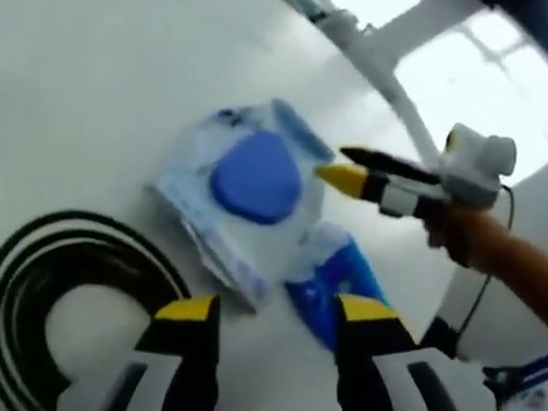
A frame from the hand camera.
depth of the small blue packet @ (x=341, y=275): 19.6 cm
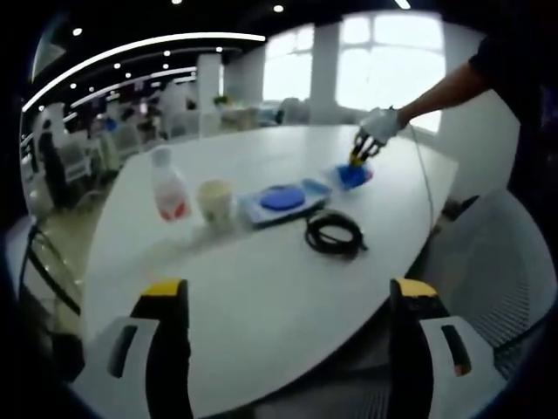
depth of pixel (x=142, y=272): 22.9 cm
